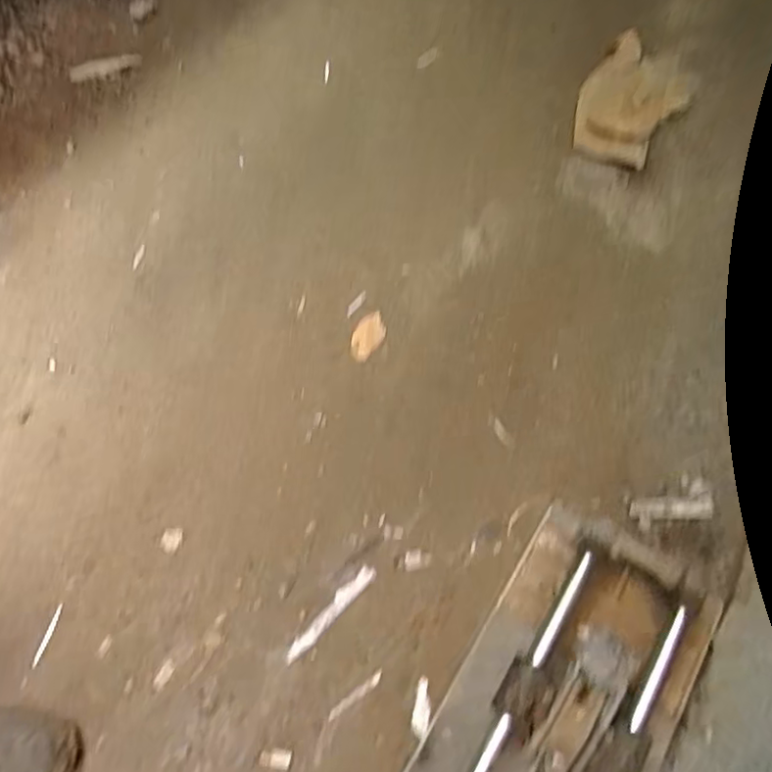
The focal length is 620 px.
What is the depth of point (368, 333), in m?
0.823
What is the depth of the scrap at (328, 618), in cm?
67.9
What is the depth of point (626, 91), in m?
0.993
